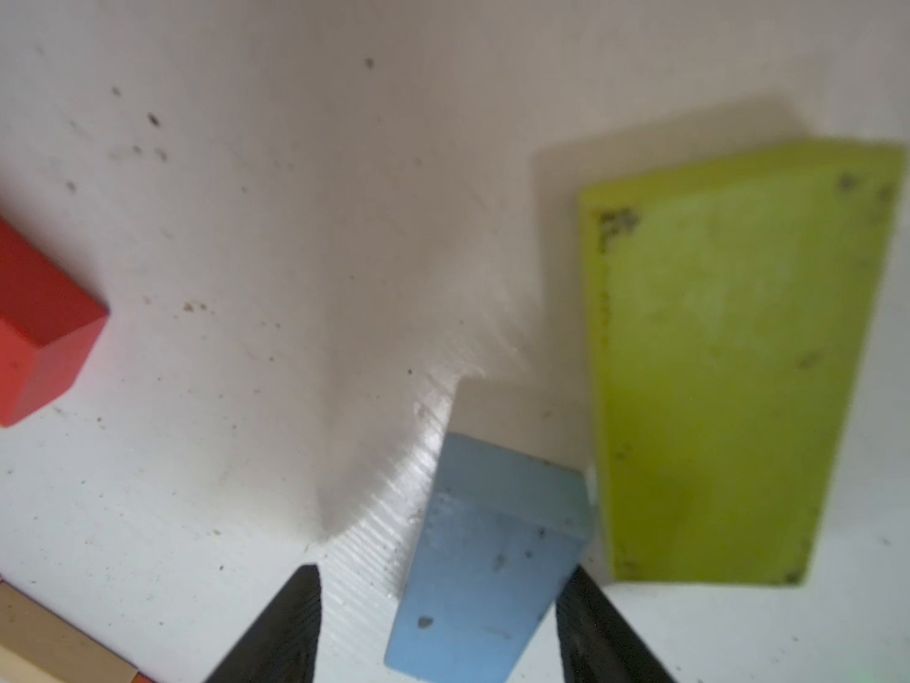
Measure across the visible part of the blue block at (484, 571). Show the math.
Physical size ≈ 2.8 cm
Edge pixels: (415, 549), (557, 595)
Size in the image = √((557 - 415)² + (595 - 549)²) = 149 px
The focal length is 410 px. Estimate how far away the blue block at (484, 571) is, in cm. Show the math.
Depth = focal length × physical size / size in the image = 410 × 2.8 / 149 = 7.7 cm
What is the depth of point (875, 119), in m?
0.052
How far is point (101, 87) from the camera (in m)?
0.066
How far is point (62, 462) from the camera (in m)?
0.109
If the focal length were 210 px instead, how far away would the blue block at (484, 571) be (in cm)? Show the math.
Depth = focal length × physical size / size in the image = 210 × 2.8 / 149 = 3.9 cm
